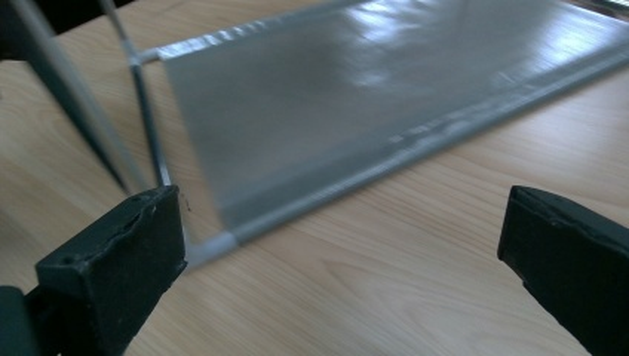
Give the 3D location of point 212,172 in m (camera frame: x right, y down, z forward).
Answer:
(-0.071, -0.003, 0.226)

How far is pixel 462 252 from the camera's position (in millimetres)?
173

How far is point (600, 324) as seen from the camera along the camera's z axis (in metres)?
0.062

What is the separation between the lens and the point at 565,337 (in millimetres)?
143

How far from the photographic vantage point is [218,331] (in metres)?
0.155

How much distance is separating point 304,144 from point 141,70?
0.694 ft

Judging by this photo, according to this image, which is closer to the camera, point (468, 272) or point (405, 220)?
point (468, 272)

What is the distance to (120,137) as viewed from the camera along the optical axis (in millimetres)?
261

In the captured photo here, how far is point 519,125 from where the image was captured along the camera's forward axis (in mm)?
234

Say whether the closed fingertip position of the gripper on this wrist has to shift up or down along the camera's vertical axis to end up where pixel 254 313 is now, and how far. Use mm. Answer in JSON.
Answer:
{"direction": "down", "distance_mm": 61}

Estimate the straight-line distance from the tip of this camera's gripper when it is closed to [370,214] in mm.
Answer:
86

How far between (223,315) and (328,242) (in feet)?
0.218

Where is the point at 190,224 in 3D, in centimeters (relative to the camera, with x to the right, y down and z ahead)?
(-7.6, 2.9, 19.8)

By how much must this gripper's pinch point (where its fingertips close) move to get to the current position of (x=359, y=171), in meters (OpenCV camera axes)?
(0.022, -0.011, 0.104)

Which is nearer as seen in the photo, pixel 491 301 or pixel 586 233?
pixel 586 233

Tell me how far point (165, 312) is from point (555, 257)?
166 millimetres

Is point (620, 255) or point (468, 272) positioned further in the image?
point (468, 272)

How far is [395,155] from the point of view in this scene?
22.5cm

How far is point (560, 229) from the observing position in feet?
0.226

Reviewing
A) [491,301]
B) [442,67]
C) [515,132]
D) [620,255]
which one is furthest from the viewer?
[442,67]

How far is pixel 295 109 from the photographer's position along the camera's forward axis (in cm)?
26.7

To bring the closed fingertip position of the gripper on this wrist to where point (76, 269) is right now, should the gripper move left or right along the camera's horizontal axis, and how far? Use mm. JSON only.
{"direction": "left", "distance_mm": 45}

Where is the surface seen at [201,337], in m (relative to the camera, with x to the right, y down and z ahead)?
(-0.054, 0.077, 0.154)

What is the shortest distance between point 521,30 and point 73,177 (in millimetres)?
426

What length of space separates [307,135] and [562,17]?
318mm

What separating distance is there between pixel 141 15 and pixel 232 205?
14.39 inches

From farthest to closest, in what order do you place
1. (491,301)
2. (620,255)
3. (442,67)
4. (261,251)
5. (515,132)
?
(442,67) > (515,132) > (261,251) > (491,301) > (620,255)
